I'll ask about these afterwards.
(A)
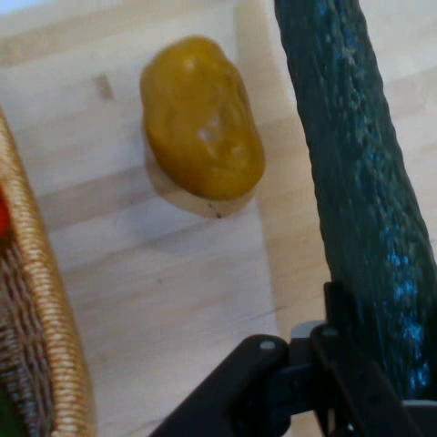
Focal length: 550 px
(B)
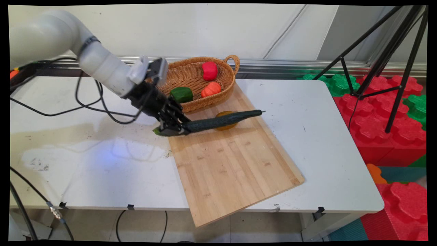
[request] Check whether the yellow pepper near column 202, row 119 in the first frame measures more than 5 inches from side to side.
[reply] No
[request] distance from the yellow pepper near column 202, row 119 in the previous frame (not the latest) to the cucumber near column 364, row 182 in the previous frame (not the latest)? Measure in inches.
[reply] About 5.4 inches
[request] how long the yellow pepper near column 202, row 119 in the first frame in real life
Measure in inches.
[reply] About 3.5 inches
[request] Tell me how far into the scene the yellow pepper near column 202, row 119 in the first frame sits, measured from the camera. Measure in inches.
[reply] About 11.1 inches
